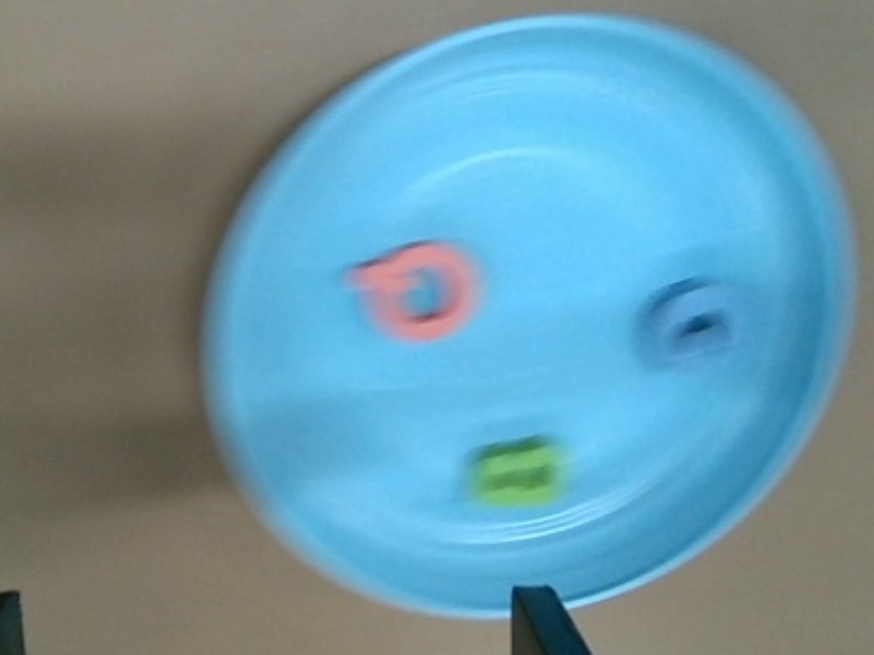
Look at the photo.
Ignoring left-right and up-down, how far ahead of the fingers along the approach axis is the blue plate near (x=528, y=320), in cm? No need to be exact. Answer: Measured along the approach axis, the fingertips are short of the blue plate near (x=528, y=320) by 12 centimeters.
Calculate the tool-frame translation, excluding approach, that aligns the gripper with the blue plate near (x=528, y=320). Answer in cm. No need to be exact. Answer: In the gripper frame, pointing the fingers straight at the blue plate near (x=528, y=320) calls for a shift of 8 centimeters to the right and 4 centimeters up.
